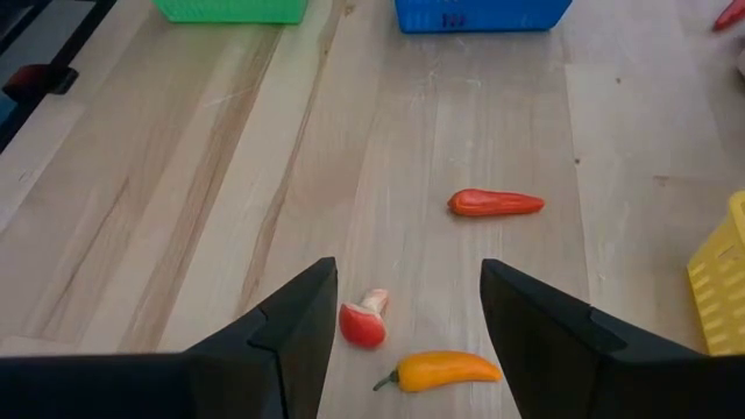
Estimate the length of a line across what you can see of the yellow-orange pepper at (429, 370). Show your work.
True span ~ 5.1 cm
Opposite edges: (388, 376), (491, 362)
Span in the image = sqrt((491 - 388)**2 + (376 - 362)**2) = 104 px
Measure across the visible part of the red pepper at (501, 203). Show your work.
True span ~ 5.8 cm
Opposite edges: (447, 203), (544, 203)
Span in the image = 544 - 447 = 97 px
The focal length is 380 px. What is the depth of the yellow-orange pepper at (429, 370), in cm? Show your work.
Distance = focal length * true span / span in the image = 380 * 5.1 / 104 = 18.6 cm
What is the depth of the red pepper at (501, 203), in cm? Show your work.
Distance = focal length * true span / span in the image = 380 * 5.8 / 97 = 22.7 cm
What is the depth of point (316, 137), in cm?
27.1
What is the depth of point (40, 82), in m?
0.315
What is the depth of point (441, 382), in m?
0.182
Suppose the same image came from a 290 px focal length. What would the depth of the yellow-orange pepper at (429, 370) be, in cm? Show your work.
Distance = focal length * true span / span in the image = 290 * 5.1 / 104 = 14.2 cm
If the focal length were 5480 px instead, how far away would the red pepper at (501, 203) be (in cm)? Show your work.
Distance = focal length * true span / span in the image = 5480 * 5.8 / 97 = 327.7 cm
